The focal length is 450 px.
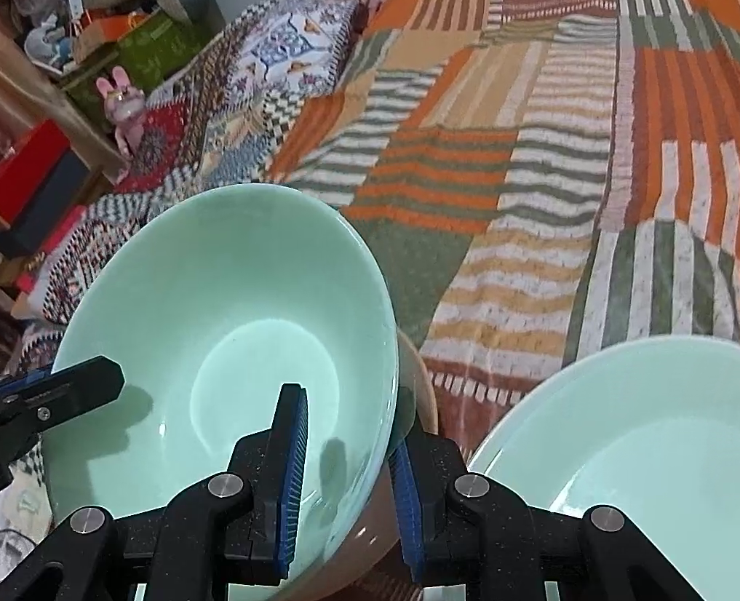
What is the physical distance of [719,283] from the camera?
179 millimetres

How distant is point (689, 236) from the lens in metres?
0.196

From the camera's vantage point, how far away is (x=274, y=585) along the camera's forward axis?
0.206ft

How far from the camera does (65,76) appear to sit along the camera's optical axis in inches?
45.28

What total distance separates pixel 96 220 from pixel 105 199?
0.075 metres

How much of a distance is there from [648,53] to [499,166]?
0.241 m

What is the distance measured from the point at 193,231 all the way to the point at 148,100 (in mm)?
848

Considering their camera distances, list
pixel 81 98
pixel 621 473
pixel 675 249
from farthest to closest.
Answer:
pixel 81 98
pixel 675 249
pixel 621 473

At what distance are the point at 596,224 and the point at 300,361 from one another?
0.196 m

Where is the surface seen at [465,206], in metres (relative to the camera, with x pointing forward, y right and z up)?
(0.307, 0.067, 0.066)

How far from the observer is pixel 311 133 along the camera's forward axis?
53.6 cm

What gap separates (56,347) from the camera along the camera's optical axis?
0.539 m

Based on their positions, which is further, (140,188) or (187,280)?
(140,188)

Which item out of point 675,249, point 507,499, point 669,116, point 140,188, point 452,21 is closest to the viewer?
point 507,499

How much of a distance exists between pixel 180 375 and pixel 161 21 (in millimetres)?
1532

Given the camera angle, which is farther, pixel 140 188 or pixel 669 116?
pixel 140 188

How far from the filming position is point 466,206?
0.306m

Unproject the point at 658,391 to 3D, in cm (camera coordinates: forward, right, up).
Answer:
(16.1, 12.4, -3.9)

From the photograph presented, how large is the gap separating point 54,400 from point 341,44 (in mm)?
680

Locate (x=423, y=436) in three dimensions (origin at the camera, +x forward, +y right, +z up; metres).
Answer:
(0.097, 0.012, -0.030)

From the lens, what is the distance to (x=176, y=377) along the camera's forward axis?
174 millimetres

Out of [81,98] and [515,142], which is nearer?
[515,142]

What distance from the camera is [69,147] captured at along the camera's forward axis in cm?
82.3
